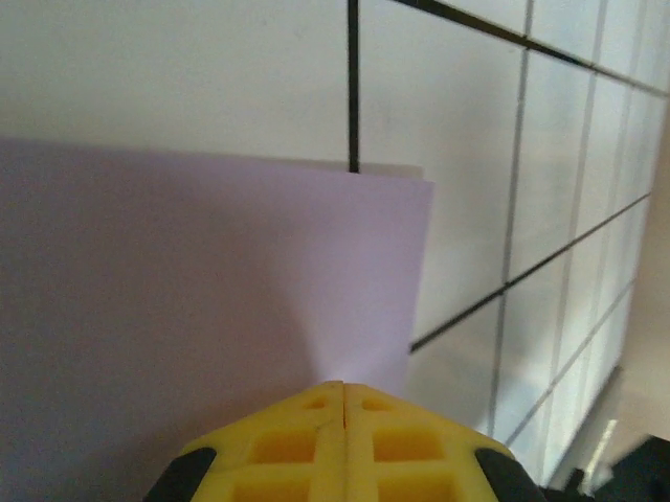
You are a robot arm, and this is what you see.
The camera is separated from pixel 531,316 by 22 cm.
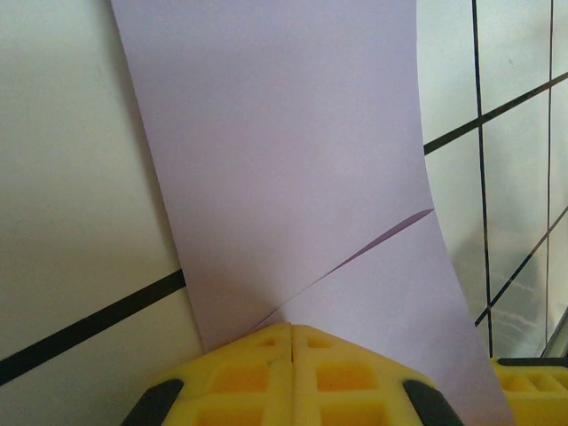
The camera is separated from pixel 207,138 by 8 cm.
